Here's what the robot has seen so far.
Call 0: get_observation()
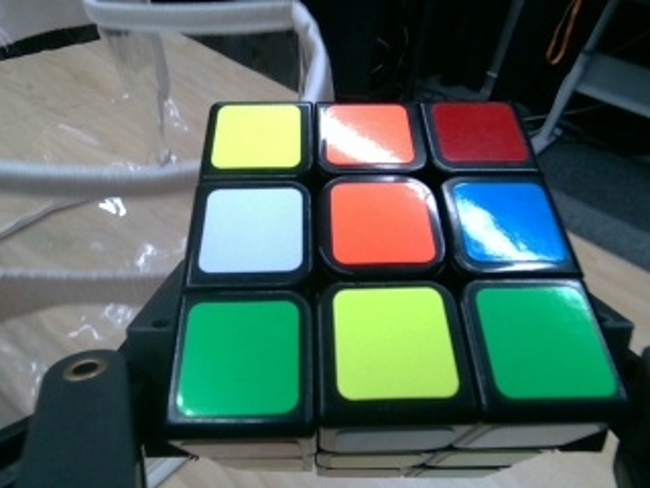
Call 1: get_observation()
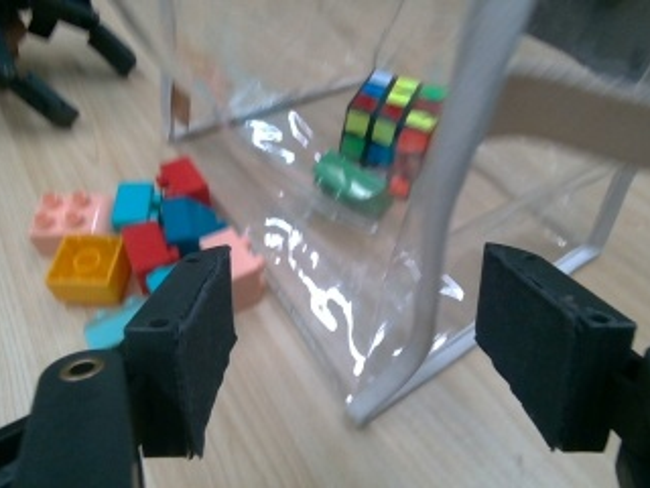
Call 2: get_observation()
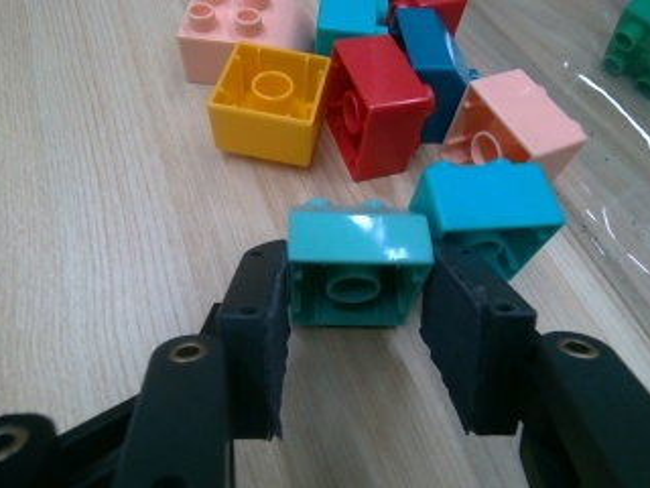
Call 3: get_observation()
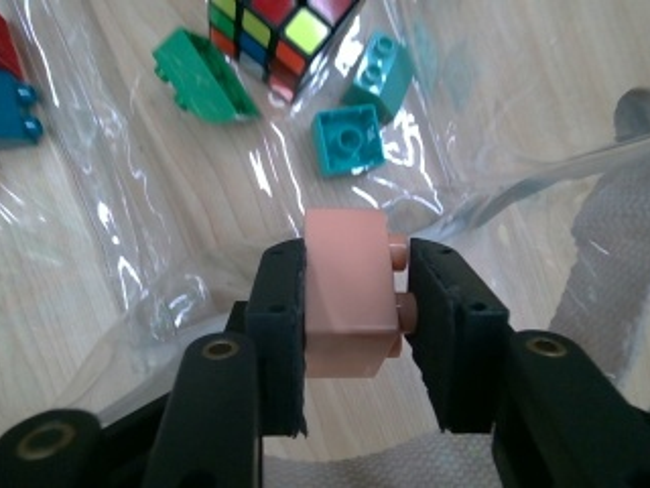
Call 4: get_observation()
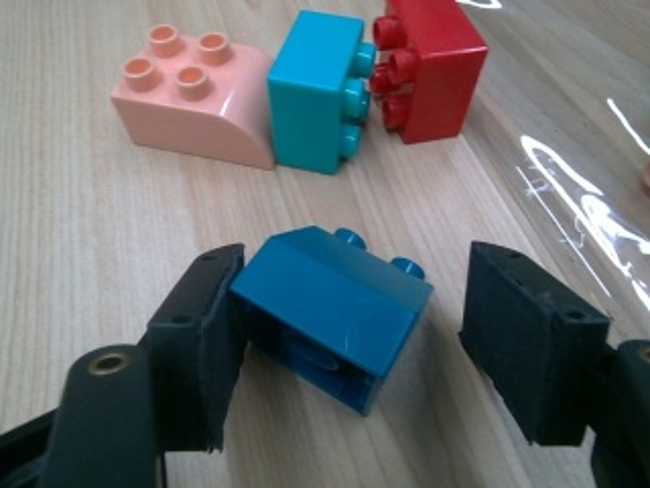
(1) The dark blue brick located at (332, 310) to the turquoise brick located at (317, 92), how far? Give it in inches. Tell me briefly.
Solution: 2.3 inches or so.
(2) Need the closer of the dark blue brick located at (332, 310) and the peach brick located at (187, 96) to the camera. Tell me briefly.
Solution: Closer: the dark blue brick
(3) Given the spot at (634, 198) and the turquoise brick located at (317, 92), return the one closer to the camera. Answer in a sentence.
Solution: The turquoise brick located at (317, 92) is nearer.
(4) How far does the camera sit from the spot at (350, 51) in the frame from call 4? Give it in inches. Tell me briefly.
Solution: 4.5 inches, roughly.
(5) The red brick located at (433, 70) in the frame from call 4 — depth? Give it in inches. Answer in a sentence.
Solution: That's 4.6 inches.
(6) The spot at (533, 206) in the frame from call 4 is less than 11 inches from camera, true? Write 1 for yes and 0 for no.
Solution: 1
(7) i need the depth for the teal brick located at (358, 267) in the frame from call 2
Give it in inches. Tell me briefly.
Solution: Close to 3.5 inches.
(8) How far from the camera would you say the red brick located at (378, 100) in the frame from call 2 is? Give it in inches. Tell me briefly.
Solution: 4.8 inches.
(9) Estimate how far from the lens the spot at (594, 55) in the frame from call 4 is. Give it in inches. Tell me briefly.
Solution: Somewhere near 6.4 inches.
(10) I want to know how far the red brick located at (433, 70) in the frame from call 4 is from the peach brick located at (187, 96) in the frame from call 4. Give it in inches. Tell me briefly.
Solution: About 2.6 inches.
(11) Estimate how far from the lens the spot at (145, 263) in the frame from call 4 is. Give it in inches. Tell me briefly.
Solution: About 4.7 inches from the camera.
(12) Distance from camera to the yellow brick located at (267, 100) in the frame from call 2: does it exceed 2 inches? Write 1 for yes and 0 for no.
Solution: 1
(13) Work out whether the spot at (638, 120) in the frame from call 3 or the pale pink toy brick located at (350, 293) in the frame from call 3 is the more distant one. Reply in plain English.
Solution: The spot at (638, 120) in the frame from call 3, by depth.
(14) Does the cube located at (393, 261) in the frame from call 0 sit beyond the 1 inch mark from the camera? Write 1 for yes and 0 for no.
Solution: 1
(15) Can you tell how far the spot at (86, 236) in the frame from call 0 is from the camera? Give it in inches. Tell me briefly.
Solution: 14.0 inches, roughly.
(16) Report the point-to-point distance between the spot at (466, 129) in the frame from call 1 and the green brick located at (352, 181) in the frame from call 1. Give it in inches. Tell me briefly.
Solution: Roughly 7.2 inches.
